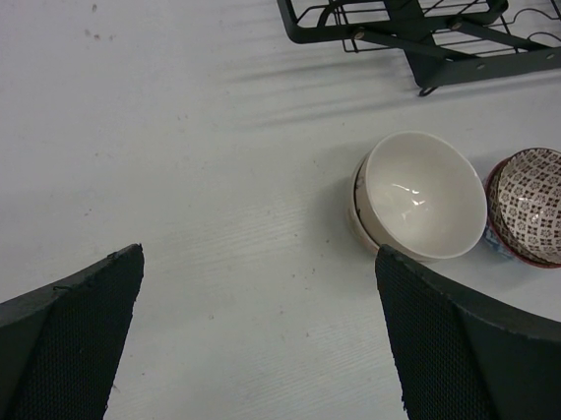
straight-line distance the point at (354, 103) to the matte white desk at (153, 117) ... 222 millimeters
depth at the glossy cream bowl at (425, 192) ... 381 millimeters
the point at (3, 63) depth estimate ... 372 millimeters
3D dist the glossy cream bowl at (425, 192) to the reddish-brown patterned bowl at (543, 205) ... 139 millimeters
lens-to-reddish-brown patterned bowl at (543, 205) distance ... 406 millimeters
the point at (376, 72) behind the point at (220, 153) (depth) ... 62 millimeters
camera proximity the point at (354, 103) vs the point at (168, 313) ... the point at (168, 313)
